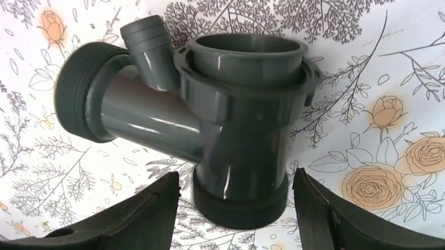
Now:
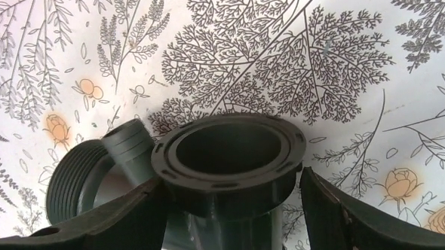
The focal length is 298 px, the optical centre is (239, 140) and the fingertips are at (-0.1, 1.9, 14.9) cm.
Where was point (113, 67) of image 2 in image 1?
out of view
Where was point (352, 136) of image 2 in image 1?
[349, 59]
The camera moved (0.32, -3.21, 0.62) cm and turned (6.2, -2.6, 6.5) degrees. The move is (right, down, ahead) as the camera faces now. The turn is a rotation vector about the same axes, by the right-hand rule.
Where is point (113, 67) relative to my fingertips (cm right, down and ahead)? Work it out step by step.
Match in image 1: out of view, so can't triangulate
Depth by eye ≈ 17.3 cm
Right of the camera = (x - centre x) × depth / focal length = (113 - 239) × 17.3 / 298 = -7.3 cm
Down from the camera = (y - centre y) × depth / focal length = (67 - 140) × 17.3 / 298 = -4.2 cm
From the fingertips = (right, down, depth) - fingertips = (-7.3, -4.2, 17.3) - (-0.1, 1.9, 14.9) = (-7.2, -6.1, 2.4) cm
Is that point where the fingertips would close? no
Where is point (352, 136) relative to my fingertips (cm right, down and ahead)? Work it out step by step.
Match in image 1: (349, 59)
Lens distortion: small
Without the rotation = (349, 59) rotated by (-6.2, 2.6, -6.5) degrees = (354, 79)
Shift in y = 79 - 136 = -57 px
Pixels from centre = 79 - 140 = -61 px
Depth = (focal length × move down - pixels from centre × move ahead) / shift = (298 × (-3.21) - (-61) × 0.62) / (-57) = (-956.58 - (-37.82)) / (-57) = -918.76 / (-57) = 16.1 cm
Right of the camera = (x - centre x) × depth / focal length = (352 - 239) × 16.1 / 298 = 6.1 cm
Down from the camera = (y - centre y) × depth / focal length = (136 - 140) × 16.1 / 298 = -0.2 cm
From the fingertips = (right, down, depth) - fingertips = (6.1, -0.2, 16.1) - (-0.1, 1.9, 14.9) = (6.2, -2.1, 1.2) cm
Is that point where the fingertips would close? no
